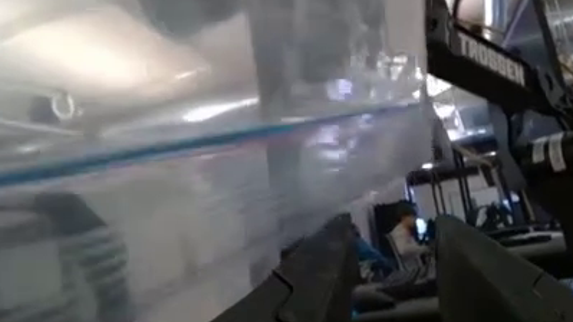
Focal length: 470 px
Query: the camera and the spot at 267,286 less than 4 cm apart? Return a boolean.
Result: false
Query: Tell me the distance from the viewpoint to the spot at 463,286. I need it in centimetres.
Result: Close to 7.8 cm.
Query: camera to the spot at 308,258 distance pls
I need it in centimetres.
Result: The depth is 8.1 cm.
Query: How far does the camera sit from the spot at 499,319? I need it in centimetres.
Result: About 6.4 cm from the camera.
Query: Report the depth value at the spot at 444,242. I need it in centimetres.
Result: Somewhere near 8.7 cm.
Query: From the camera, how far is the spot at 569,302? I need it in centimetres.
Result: About 6.0 cm from the camera.
